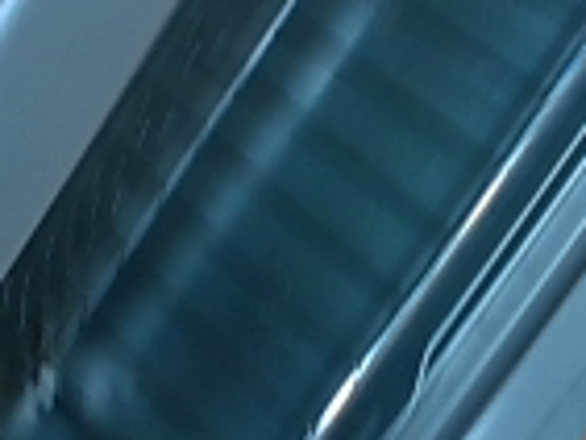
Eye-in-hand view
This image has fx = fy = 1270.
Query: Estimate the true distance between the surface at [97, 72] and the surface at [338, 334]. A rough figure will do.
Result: Approx. 170mm.
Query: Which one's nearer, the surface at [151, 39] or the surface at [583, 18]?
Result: The surface at [151, 39].
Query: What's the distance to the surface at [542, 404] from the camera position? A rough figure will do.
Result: Approx. 315mm.
